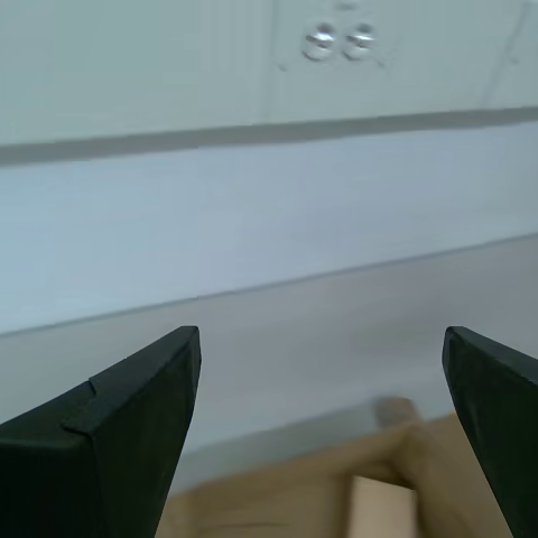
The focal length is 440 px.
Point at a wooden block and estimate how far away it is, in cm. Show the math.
Pixel: (383, 509)
Endpoints: (350, 507), (415, 507)
Size in the image = 415 - 350 = 65 px
Physical size: about 6.5 cm
Depth = focal length * physical size / size in the image = 440 * 6.5 / 65 = 44.0 cm
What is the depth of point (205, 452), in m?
0.499
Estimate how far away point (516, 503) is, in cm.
7.7
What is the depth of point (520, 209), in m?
0.797
